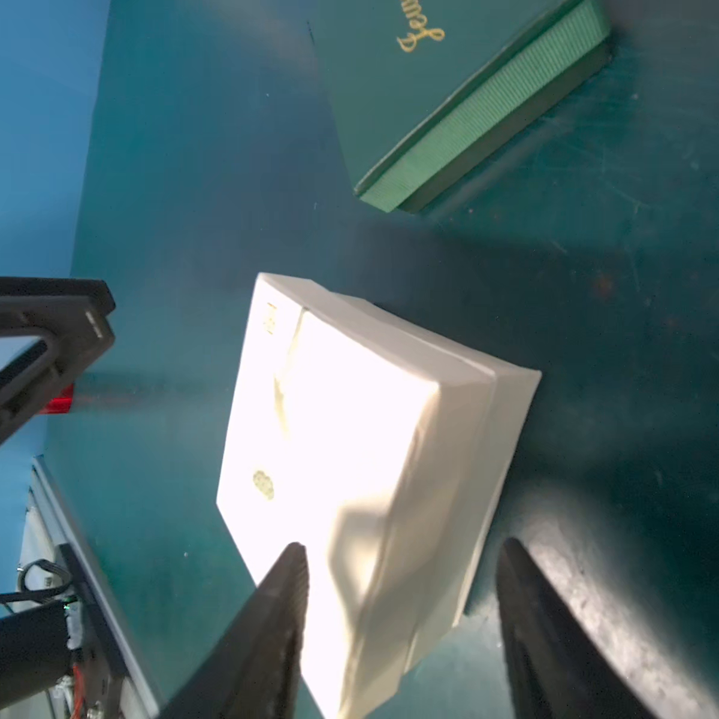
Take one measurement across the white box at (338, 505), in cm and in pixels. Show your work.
Physical size ≈ 9.5 cm
Endpoints: (222, 467), (479, 553)
Apparent size = sqrt((479 - 222)^2 + (553 - 467)^2) = 271 px
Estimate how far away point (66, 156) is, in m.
0.520
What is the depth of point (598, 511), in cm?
11.4
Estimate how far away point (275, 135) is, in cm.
24.0
